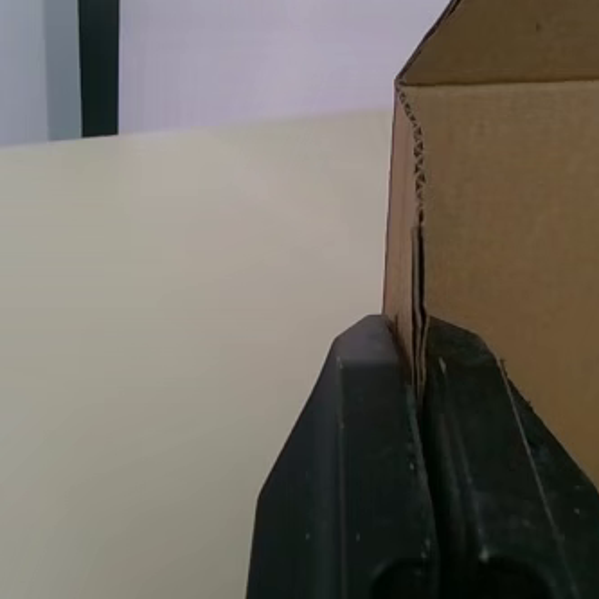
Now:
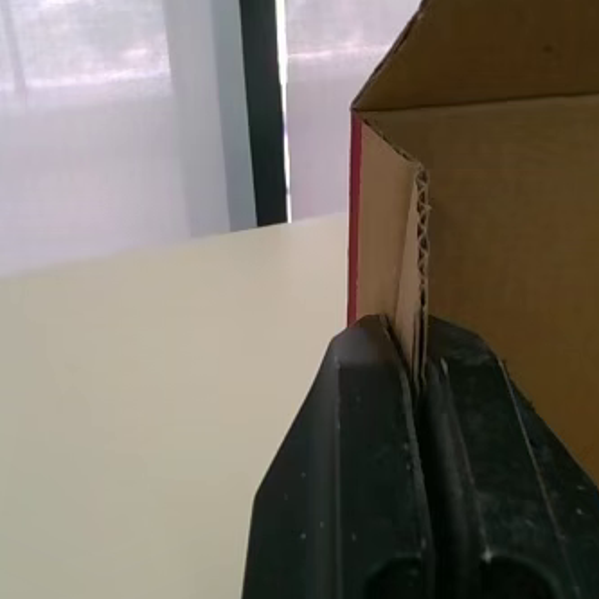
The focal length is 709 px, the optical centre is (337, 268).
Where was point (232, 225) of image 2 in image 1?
[52, 134]
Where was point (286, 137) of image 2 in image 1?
[121, 34]
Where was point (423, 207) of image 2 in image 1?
moved
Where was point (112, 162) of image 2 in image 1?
out of view
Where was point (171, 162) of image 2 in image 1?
out of view
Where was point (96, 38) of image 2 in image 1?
out of view
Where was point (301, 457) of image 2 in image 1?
on the gripper
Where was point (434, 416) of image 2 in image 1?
on the gripper
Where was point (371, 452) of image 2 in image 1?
on the gripper
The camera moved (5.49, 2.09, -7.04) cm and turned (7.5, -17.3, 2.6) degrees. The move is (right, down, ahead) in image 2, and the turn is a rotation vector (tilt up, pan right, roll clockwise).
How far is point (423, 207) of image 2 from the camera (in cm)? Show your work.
Match in image 1: it moved, so can't triangulate
Estimated depth ≈ 7.8 cm
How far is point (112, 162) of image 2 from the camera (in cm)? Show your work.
Match in image 1: out of view, so can't triangulate
Estimated depth ≈ 72.0 cm
